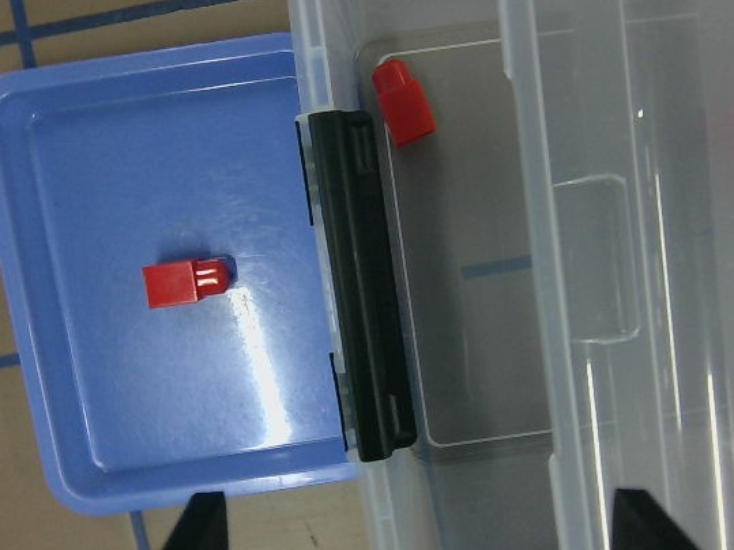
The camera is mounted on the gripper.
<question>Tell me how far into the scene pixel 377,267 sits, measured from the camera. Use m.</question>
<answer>0.321 metres.</answer>
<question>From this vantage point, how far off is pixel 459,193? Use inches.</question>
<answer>18.8 inches.</answer>
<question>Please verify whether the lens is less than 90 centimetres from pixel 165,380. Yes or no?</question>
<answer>Yes.</answer>
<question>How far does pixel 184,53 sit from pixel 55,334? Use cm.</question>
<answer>23.4 centimetres.</answer>
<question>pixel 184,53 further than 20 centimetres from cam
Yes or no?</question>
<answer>Yes.</answer>
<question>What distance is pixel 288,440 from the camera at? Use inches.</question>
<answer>19.9 inches.</answer>
